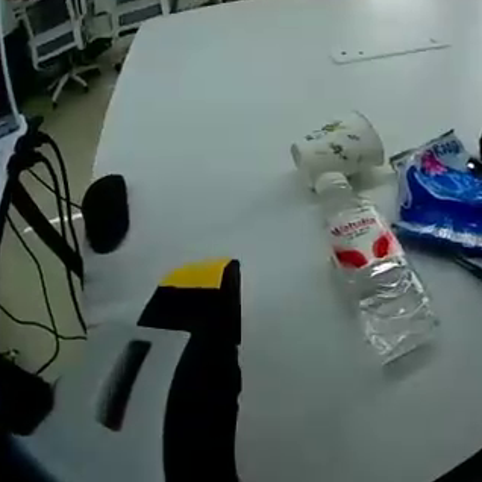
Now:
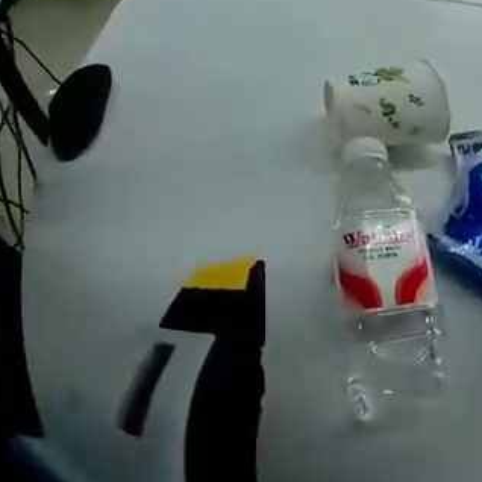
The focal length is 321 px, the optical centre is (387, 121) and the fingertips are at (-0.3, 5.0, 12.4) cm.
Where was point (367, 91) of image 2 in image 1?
[320, 142]
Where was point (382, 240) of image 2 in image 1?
[355, 226]
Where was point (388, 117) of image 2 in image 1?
[339, 154]
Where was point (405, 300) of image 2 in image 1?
[381, 254]
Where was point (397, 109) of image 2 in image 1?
[344, 147]
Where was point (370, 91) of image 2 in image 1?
[322, 141]
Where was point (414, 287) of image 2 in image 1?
[385, 246]
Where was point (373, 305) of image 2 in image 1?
[362, 263]
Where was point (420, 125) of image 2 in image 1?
[362, 153]
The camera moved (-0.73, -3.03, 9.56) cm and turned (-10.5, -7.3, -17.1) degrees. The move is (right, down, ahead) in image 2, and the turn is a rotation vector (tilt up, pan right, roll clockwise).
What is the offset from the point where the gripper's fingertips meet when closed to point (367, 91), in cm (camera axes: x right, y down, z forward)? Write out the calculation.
Match in image 1: (320, 142)
Lens distortion: small
With the camera's turn undone = (320, 142) rotated by (10.5, 7.3, 17.1) degrees = (366, 69)
Shift in y = 69 - 91 = -22 px
Pixels from centre = 69 - 121 = -52 px
Depth = (focal length · move down - pixels from centre · move ahead) / shift = (321 · (-3.03) - (-52) · 9.56) / (-22) = (-972.63 - (-497.12)) / (-22) = -475.51 / (-22) = 21.6 cm
Right of the camera = (x - centre x) · depth / focal length = (367 - 387) · 21.6 / 321 = -1.3 cm
Down from the camera = (y - centre y) · depth / focal length = (91 - 121) · 21.6 / 321 = -2.0 cm
Offset = (right, down, depth) - fingertips = (-1.3, -2.0, 21.6) - (-0.3, 5.0, 12.4) = (-1.0, -7.0, 9.2) cm
Between the fingers? no
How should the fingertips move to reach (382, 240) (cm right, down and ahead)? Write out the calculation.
Match in image 1: (355, 226)
Lens distortion: small
With the camera's turn undone = (355, 226) rotated by (10.5, 7.3, 17.1) degrees = (376, 157)
Shift in y = 157 - 240 = -83 px
Pixels from centre = 157 - 121 = 36 px
Depth = (focal length · move down - pixels from centre · move ahead) / shift = (321 · (-3.03) - 36 · 9.56) / (-83) = (-972.63 - 344.16) / (-83) = -1316.79 / (-83) = 15.9 cm
Right of the camera ≈ -0.3 cm
Down from the camera ≈ 6.2 cm
Offset = (right, down, depth) - fingertips = (-0.3, 6.2, 15.9) - (-0.3, 5.0, 12.4) = (0.0, 1.2, 3.5) cm
Between the fingers? no
